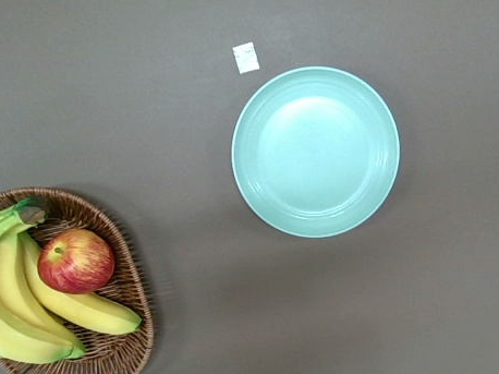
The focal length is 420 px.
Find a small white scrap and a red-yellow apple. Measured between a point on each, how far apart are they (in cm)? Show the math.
Small white scrap: at (244, 53), depth ~ 48.5 cm
Red-yellow apple: at (77, 261), depth ~ 46.2 cm
Difference in the image plane ~ 29.8 cm
Depth difference = 48.5 - 46.2 = 2.3 cm
Total distance = sqrt(difference in the image plane**2 + depth difference**2) = sqrt(29.8**2 + 2.3**2) = 29.9 cm
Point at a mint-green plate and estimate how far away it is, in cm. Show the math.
Location: (315, 146)
Edge pixels: (315, 67), (315, 237)
Size in the image = 237 - 67 = 170 px
Real size ~ 19.8 cm
Depth = focal length * real size / size in the image = 420 * 19.8 / 170 = 48.9 cm
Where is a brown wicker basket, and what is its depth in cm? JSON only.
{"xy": [113, 359], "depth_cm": 55.8}
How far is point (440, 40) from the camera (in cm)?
49.4
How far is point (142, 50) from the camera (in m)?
0.477
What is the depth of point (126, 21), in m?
0.468
